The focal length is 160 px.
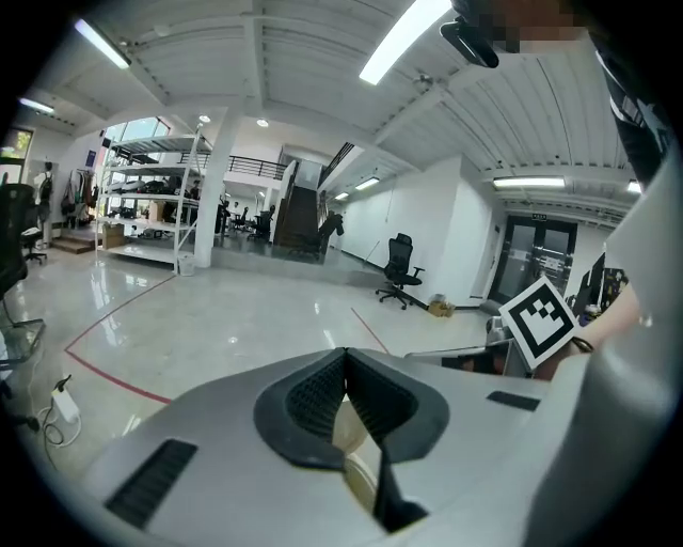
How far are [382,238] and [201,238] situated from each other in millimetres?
3692

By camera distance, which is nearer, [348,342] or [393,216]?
[348,342]

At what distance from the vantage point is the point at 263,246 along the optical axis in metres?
3.46

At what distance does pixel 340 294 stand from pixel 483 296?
368.7 centimetres

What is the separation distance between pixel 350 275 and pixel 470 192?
264.2 cm

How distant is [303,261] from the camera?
2860 millimetres

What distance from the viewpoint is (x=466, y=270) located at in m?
2.67

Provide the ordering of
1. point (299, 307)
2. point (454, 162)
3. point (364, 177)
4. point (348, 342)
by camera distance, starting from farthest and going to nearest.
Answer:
point (364, 177) → point (454, 162) → point (299, 307) → point (348, 342)

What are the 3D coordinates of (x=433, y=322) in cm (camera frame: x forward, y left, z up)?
(207.5, -131.1, -70.8)

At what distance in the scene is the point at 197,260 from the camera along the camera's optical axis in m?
1.97

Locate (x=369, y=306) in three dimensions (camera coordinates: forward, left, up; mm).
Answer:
(2220, -388, -470)

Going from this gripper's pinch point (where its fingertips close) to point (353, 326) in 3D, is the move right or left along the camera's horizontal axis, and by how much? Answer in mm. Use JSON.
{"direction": "right", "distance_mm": 110}

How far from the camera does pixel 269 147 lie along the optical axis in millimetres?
5897

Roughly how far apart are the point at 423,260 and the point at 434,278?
16.31 inches

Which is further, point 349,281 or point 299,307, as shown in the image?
point 349,281

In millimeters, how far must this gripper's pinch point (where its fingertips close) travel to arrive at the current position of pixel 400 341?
1591

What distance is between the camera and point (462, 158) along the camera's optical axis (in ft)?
6.52

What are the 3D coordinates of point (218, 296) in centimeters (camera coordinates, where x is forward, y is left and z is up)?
(145.2, 131.0, -25.2)

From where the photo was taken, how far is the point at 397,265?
8.322 feet

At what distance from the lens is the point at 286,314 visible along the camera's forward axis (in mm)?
1503

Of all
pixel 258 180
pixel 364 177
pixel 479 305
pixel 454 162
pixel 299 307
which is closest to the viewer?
pixel 299 307

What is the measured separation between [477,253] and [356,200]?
4155 millimetres

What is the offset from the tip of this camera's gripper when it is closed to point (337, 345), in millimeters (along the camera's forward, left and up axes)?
(1117, 43, -532)

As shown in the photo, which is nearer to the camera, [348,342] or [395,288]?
[348,342]

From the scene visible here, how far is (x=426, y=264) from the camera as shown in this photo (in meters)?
2.62

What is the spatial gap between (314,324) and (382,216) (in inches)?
135.21

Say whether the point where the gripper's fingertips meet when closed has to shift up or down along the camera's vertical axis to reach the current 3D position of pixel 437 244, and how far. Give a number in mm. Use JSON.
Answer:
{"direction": "up", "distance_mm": 532}
